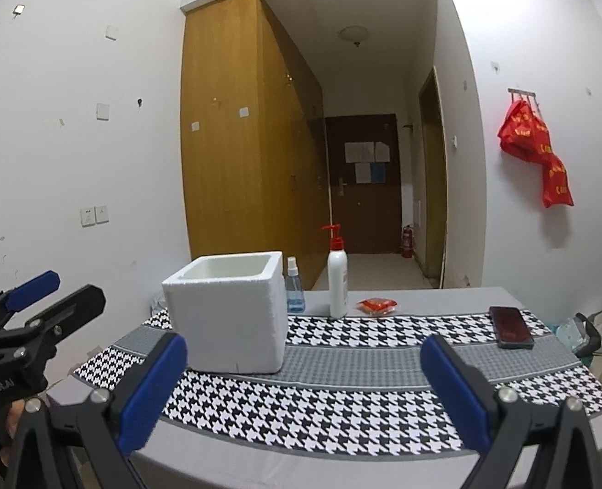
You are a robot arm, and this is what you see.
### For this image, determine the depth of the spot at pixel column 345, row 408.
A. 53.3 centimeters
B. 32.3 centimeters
B

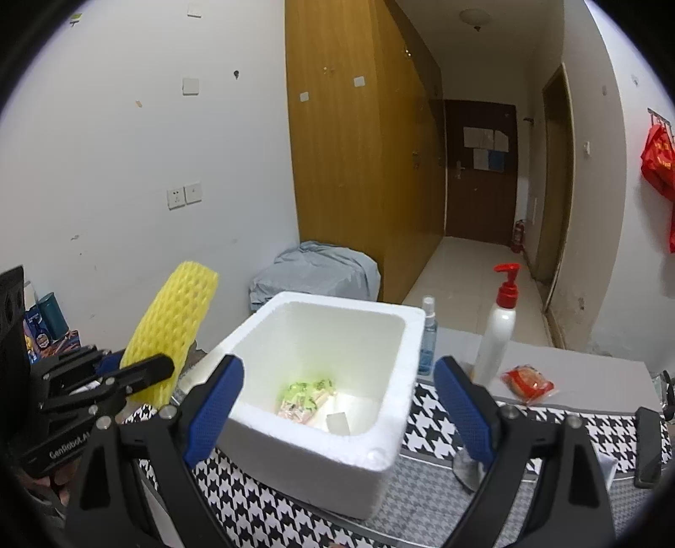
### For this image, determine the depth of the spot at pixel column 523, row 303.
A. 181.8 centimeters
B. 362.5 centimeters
A

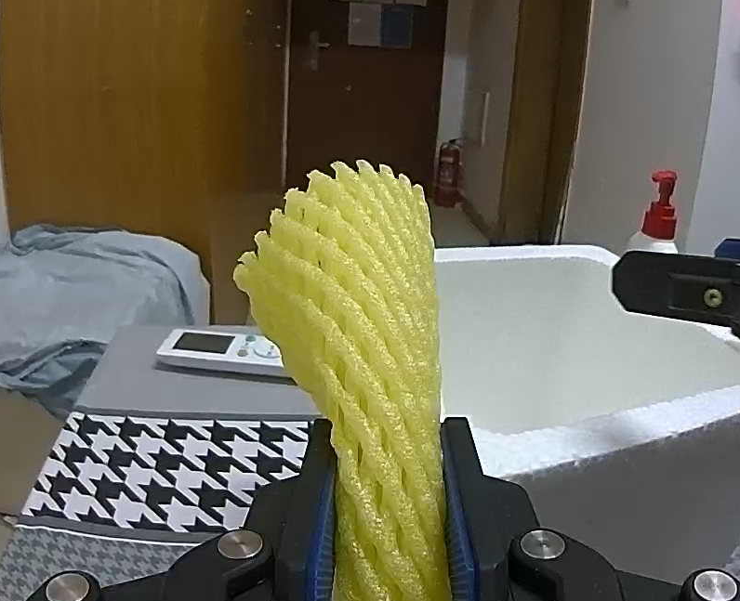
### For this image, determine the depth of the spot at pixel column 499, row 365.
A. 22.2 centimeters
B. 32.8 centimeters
B

